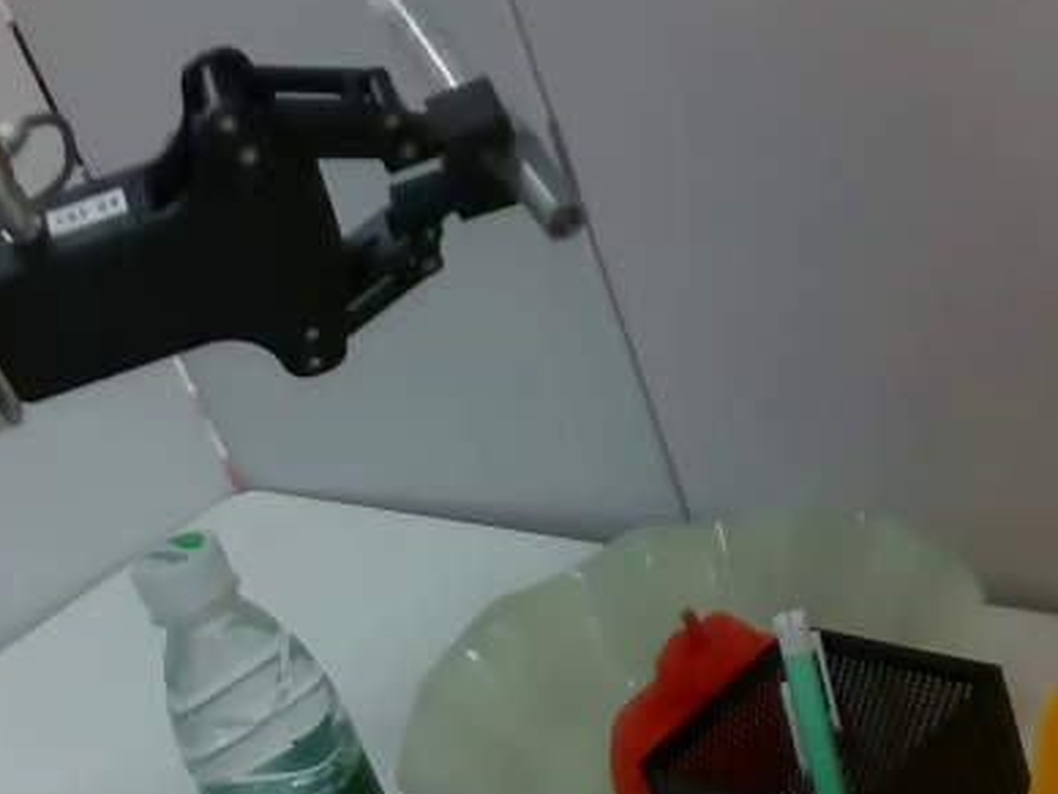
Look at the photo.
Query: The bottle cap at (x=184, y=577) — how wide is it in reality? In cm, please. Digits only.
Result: 2.9
